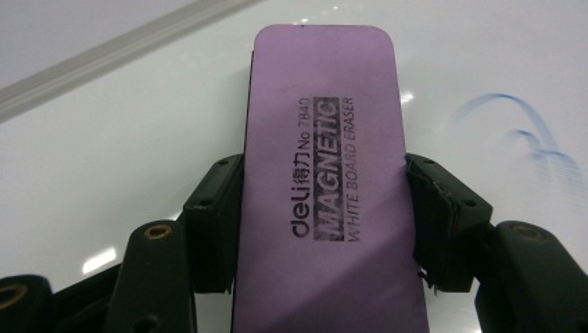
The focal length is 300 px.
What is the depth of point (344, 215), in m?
0.080
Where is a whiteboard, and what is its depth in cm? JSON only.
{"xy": [108, 151], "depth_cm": 13.2}
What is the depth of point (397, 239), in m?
0.078
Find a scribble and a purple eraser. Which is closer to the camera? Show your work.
Scribble: at (548, 156), depth ≈ 12.1 cm
Purple eraser: at (327, 279), depth ≈ 7.5 cm
Comparison: 7.5 < 12.1
Answer: purple eraser
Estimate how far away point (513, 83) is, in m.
0.133
